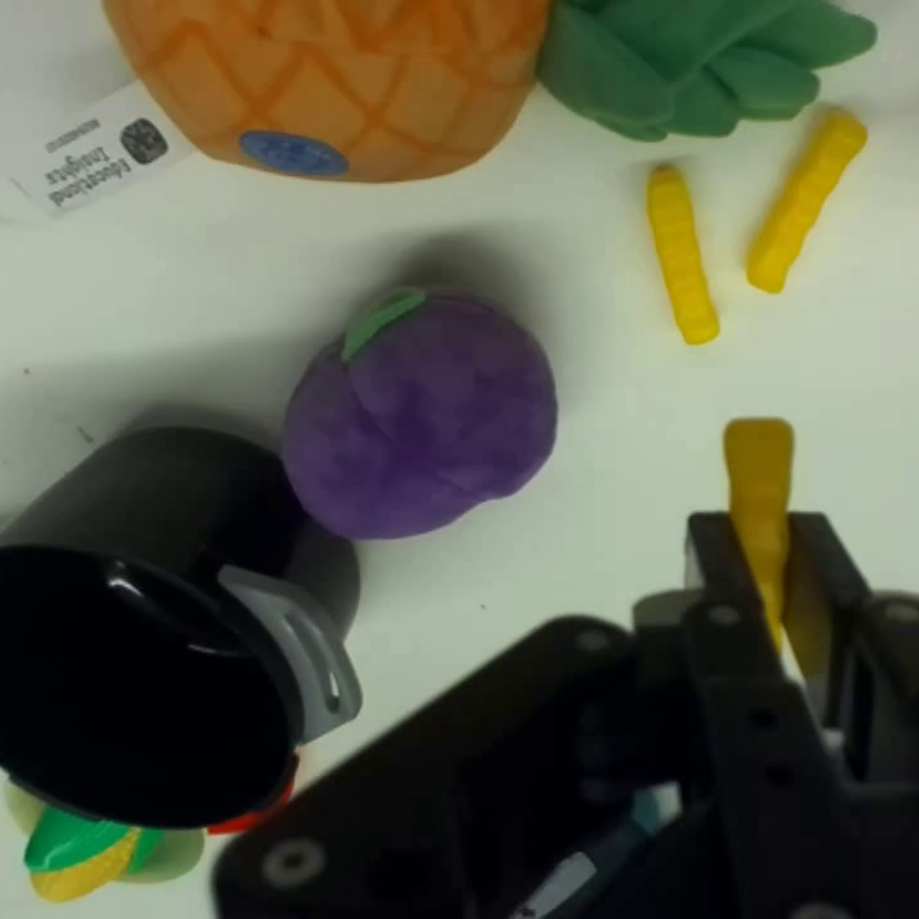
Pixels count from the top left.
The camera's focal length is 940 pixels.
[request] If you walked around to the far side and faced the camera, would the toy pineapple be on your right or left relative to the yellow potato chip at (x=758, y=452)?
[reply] right
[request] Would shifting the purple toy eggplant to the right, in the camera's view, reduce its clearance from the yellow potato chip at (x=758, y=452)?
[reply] yes
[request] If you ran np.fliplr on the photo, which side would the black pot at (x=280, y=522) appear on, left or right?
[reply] right
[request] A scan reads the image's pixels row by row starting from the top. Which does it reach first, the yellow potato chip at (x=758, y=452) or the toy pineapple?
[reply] the toy pineapple
